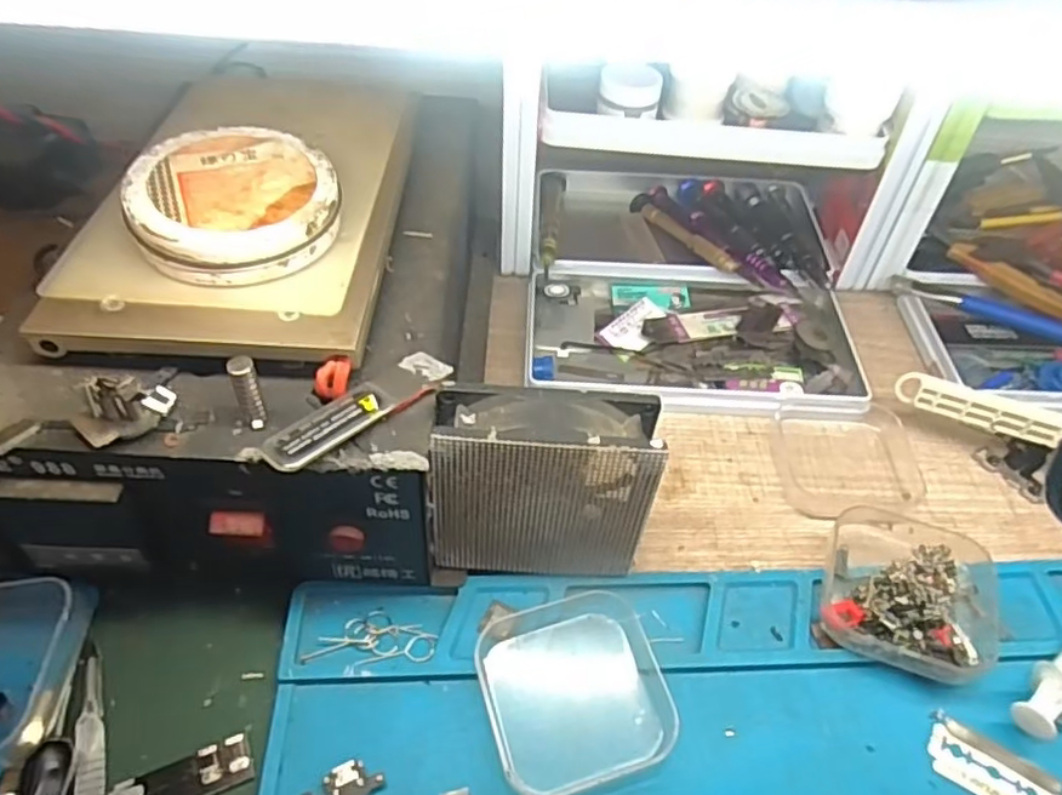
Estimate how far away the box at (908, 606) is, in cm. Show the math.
Edges: (818, 600), (998, 599)
Real span ≈ 7.2 cm
Apparent span = √((998 − 818)² + (600 − 599)²) = 180 px
Focal length ≈ 740 px
Distance = focal length × real span ÷ apparent span = 740 × 7.2 ÷ 180 = 29.6 cm
